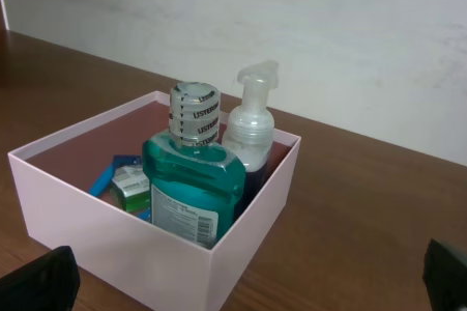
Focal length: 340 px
fingertip approach offset of the container at (x=98, y=229) = 12.7 cm
fingertips to the mouthwash bottle at (x=193, y=186) along approach axis = 12.0 cm
end effector lateral offset to the container at (x=98, y=229) = Left by 10.6 cm
